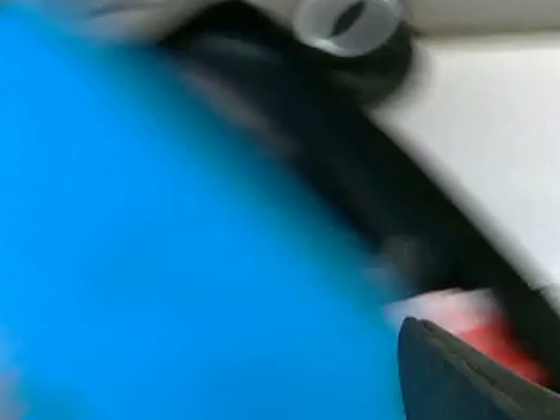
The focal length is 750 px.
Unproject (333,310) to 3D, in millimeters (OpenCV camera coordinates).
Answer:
(13, 25, 184)

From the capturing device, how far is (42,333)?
0.631 feet

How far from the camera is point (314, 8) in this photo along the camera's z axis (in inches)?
18.07

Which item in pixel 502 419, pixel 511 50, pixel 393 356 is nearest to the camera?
pixel 502 419

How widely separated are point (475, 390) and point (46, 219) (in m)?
0.133

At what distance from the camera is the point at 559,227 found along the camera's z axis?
0.404 metres

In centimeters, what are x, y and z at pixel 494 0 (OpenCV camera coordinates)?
(11.8, -11.5, 43.0)

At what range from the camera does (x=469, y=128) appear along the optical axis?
0.440 metres

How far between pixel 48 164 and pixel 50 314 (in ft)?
0.140

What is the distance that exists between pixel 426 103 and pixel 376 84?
3.3 cm

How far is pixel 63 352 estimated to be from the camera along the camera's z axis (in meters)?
0.190

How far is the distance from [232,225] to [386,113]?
282 millimetres

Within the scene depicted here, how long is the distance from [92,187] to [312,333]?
2.84 inches

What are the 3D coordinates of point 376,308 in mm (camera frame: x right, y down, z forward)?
(23, 24, 186)

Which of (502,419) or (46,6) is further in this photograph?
(46,6)

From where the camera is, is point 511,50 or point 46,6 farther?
point 511,50

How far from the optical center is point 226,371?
183mm

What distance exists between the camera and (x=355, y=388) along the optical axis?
176 mm

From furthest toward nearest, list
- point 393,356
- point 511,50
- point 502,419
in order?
point 511,50 > point 393,356 > point 502,419

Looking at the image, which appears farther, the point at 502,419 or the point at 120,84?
the point at 120,84

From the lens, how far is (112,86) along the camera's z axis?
0.695 feet

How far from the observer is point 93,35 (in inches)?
8.73

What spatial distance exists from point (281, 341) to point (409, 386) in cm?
4.4
